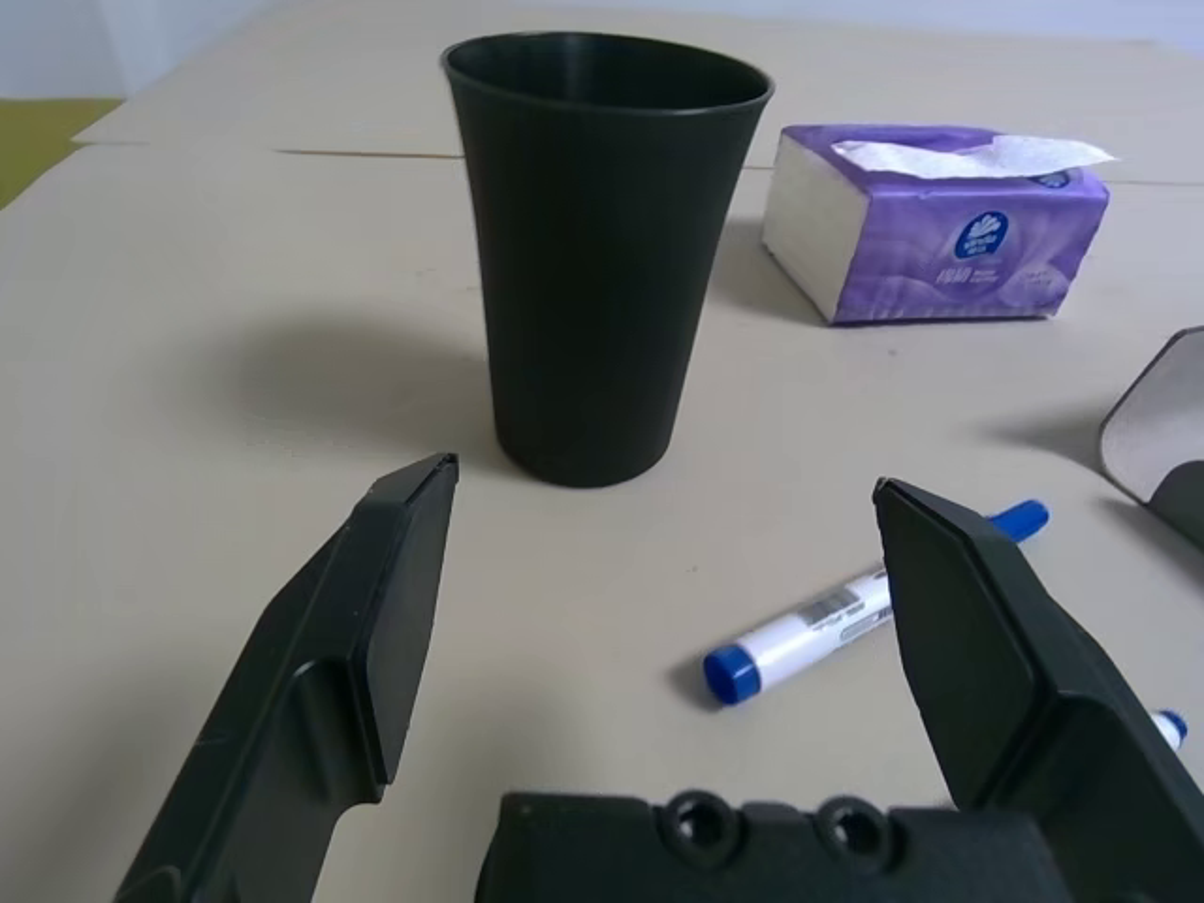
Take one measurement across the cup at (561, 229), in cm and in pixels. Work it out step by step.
Real size ~ 12.2 cm
Opposite edges: (500, 439), (618, 36)
Size in the image = sqrt((618 - 500)**2 + (439 - 36)**2) = 420 px
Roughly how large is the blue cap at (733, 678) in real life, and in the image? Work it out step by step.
Real size ~ 1.3 cm
Opposite edges: (719, 650), (744, 700)
Size in the image = sqrt((744 - 719)**2 + (700 - 650)**2) = 56 px
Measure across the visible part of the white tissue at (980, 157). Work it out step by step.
Real size ~ 11.6 cm
Opposite edges: (843, 157), (1112, 157)
Size in the image = 1112 - 843 = 269 px
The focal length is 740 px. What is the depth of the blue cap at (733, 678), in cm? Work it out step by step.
Depth = focal length * real size / size in the image = 740 * 1.3 / 56 = 17.2 cm
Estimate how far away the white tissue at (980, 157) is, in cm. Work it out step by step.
Depth = focal length * real size / size in the image = 740 * 11.6 / 269 = 31.9 cm
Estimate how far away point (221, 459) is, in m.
0.251
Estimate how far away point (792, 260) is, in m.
0.354
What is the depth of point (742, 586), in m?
0.215
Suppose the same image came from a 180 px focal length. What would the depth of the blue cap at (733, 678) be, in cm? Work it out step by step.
Depth = focal length * real size / size in the image = 180 * 1.3 / 56 = 4.2 cm
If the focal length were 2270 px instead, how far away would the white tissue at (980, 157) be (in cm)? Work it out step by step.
Depth = focal length * real size / size in the image = 2270 * 11.6 / 269 = 97.9 cm
